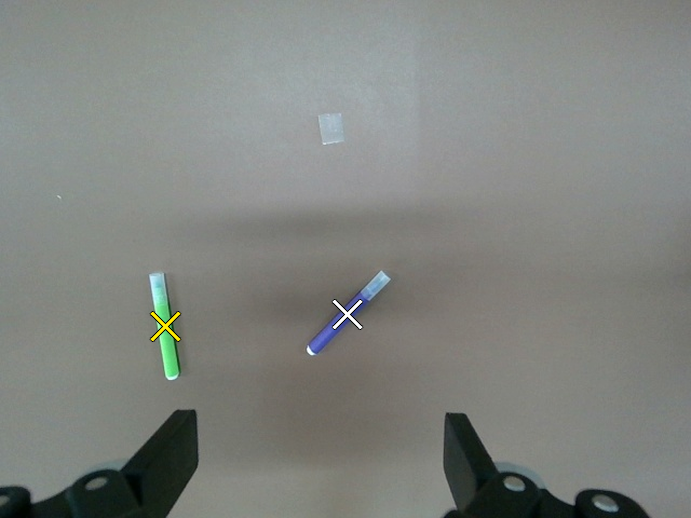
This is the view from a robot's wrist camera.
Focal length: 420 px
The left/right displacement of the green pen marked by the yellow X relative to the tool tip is 205 mm left.
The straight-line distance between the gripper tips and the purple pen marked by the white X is 324 mm.
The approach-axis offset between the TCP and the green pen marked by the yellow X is 320 mm.
